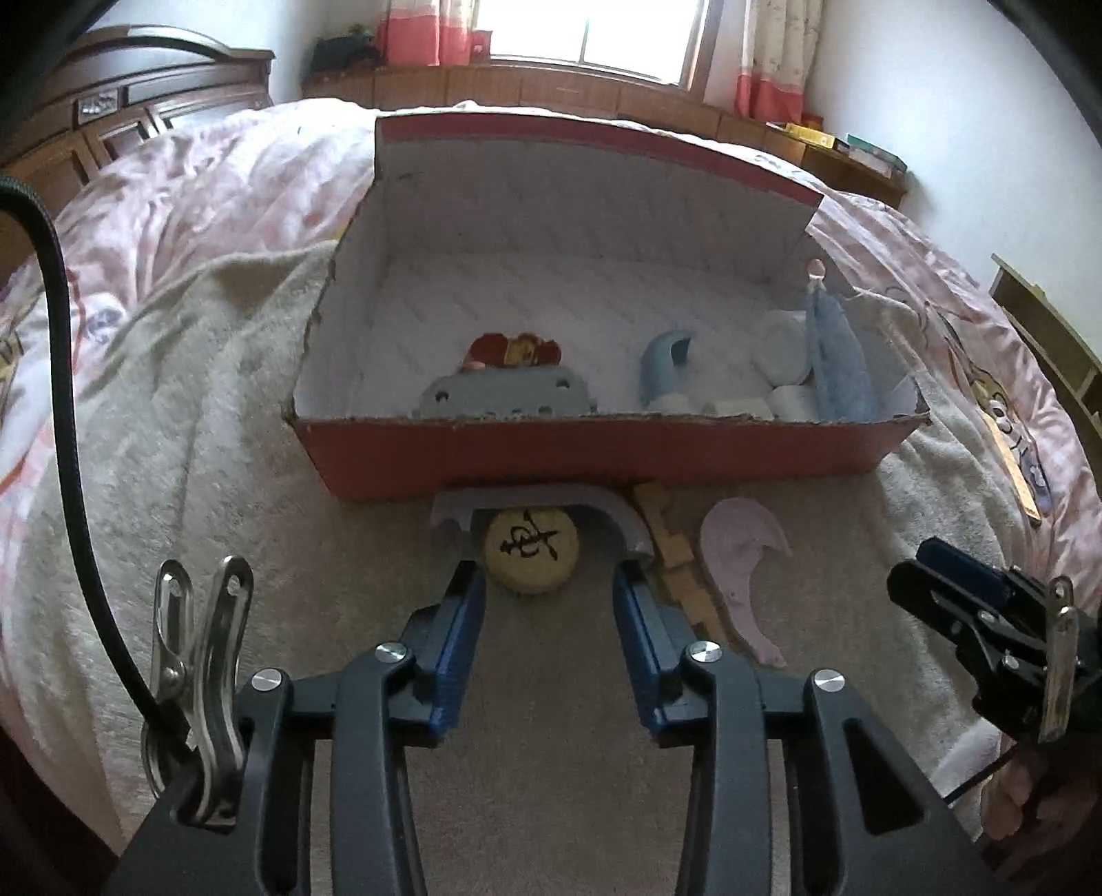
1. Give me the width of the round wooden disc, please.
0.032 meters
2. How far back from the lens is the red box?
0.129 meters
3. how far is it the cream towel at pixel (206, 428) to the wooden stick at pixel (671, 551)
0.201 meters
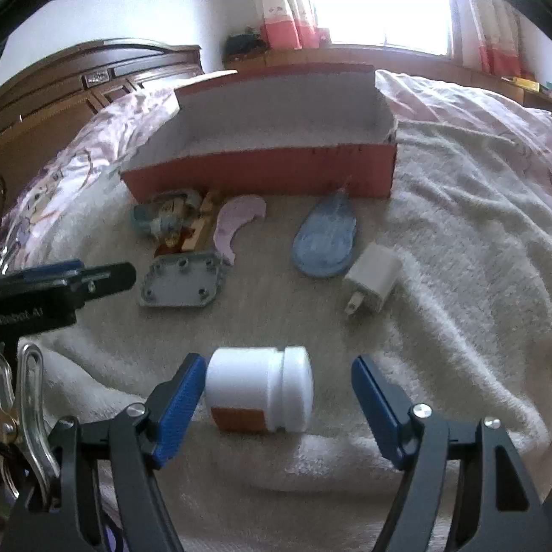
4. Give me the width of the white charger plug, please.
0.027 meters
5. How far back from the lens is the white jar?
0.099 meters
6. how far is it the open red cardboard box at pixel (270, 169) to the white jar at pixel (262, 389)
0.168 meters
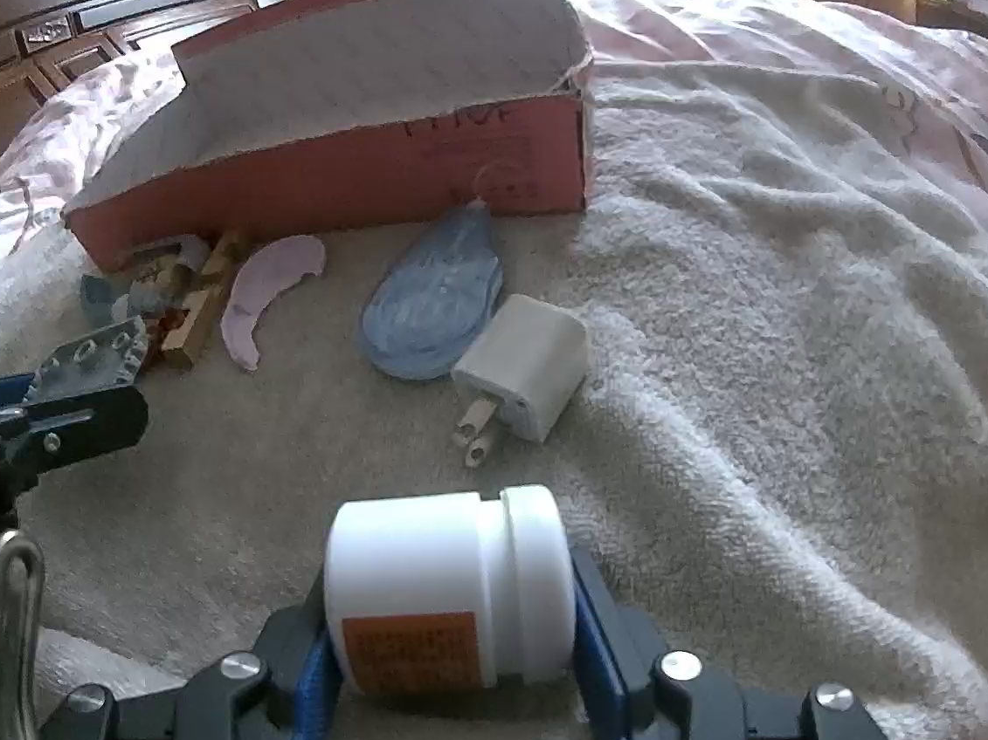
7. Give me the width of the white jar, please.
0.043 meters
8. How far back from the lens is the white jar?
0.087 meters
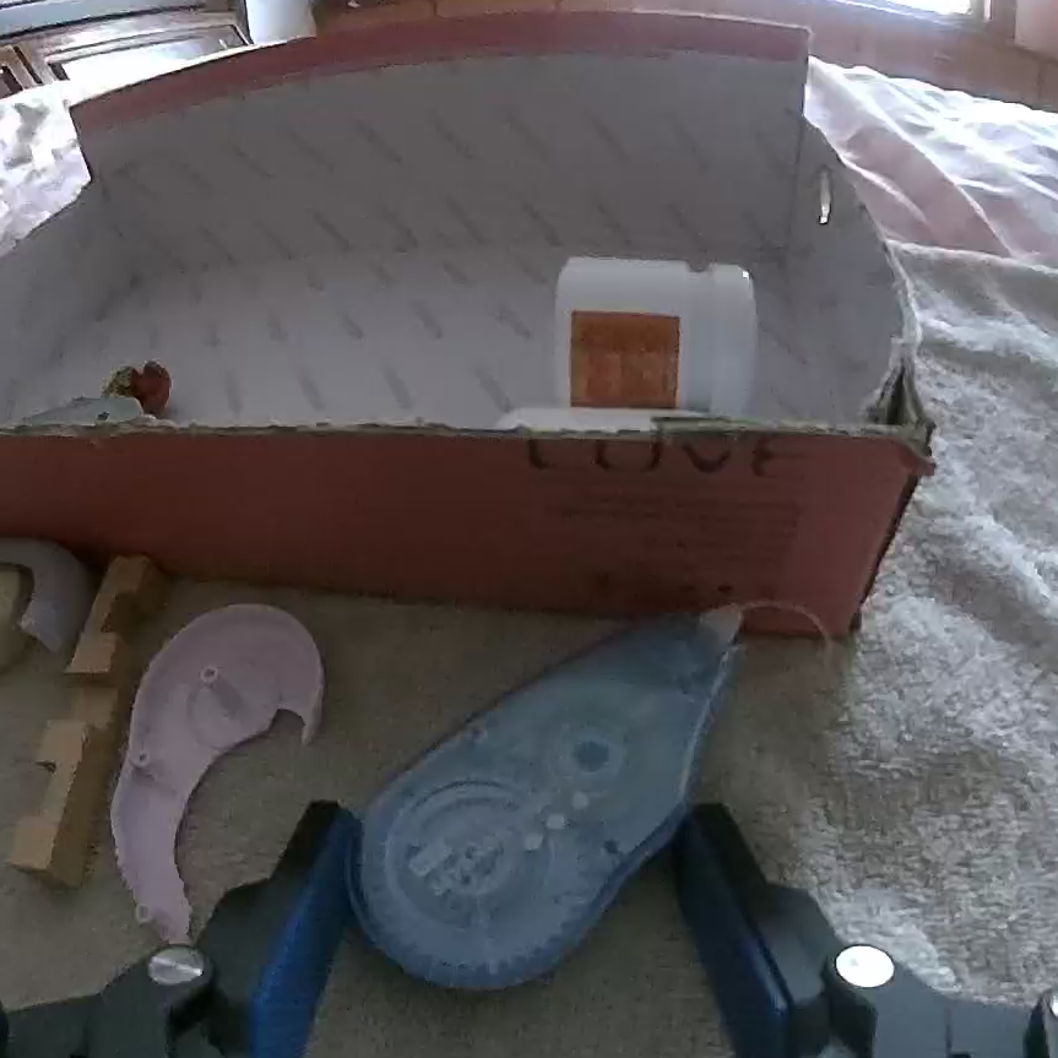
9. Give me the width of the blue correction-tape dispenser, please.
0.035 meters
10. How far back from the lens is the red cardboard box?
0.130 meters
